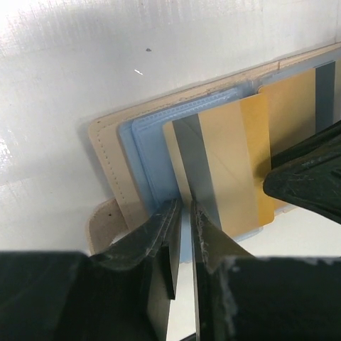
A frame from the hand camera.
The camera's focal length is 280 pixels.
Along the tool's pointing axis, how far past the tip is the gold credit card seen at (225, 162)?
15 mm
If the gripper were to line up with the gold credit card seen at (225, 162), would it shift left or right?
right
